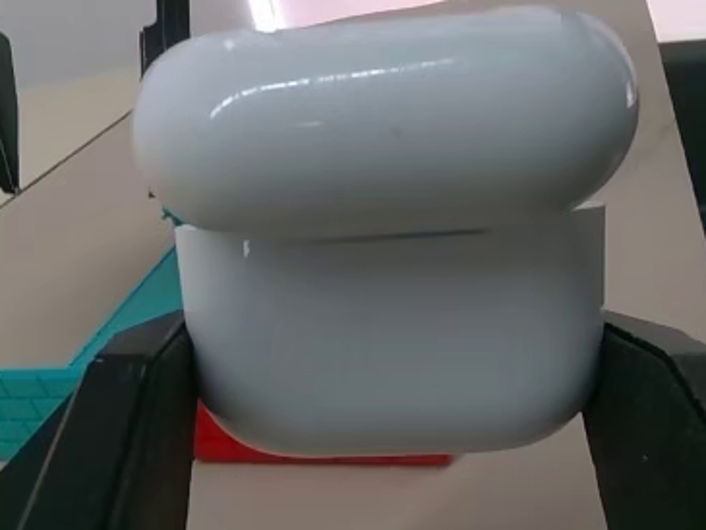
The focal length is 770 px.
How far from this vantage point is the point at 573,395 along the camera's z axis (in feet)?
0.287

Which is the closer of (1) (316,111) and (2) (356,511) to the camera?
(1) (316,111)

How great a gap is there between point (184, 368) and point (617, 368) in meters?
0.048

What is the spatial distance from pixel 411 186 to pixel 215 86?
0.80 inches

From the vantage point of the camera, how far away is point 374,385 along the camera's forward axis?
86mm

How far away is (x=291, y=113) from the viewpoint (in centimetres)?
7.0

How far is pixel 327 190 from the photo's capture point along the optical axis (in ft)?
0.236

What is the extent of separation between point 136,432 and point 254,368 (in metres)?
0.020

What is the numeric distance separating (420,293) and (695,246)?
0.605 feet

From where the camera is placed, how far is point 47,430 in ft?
0.225

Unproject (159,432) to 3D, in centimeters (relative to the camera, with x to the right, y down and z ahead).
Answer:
(-1.9, 1.7, 7.5)

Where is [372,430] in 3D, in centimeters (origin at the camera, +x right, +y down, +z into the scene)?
(0.2, 1.9, 8.8)

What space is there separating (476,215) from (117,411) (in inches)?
1.53

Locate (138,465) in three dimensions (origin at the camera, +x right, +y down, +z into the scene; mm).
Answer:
(-19, 18, 66)

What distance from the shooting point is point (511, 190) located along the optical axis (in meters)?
0.073

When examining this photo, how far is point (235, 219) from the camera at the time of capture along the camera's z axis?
7.4 cm

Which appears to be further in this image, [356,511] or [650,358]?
[356,511]

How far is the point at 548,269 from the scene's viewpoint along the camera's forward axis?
8.4 cm

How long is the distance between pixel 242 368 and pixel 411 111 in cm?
3.5

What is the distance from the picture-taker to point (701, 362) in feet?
0.246

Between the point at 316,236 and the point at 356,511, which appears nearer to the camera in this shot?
the point at 316,236
